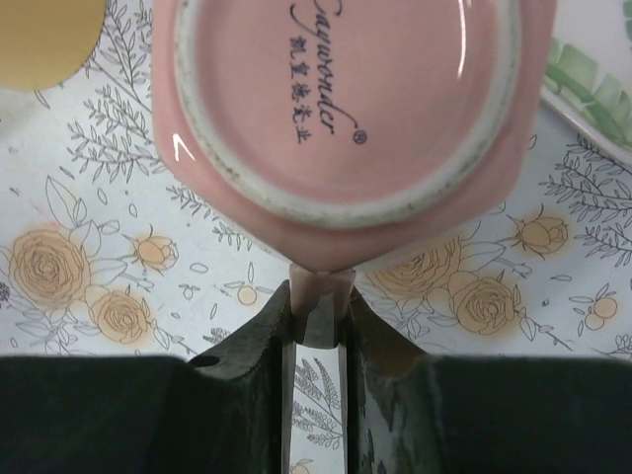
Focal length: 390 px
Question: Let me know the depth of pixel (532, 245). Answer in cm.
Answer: 16.6 centimetres.

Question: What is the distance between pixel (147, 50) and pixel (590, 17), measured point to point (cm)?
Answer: 17.3 centimetres.

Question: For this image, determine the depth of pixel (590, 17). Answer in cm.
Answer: 14.2 centimetres.

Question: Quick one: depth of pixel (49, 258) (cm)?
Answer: 18.4 centimetres.

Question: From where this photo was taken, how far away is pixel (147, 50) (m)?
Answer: 0.160 metres.

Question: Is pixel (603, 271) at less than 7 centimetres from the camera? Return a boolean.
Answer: False

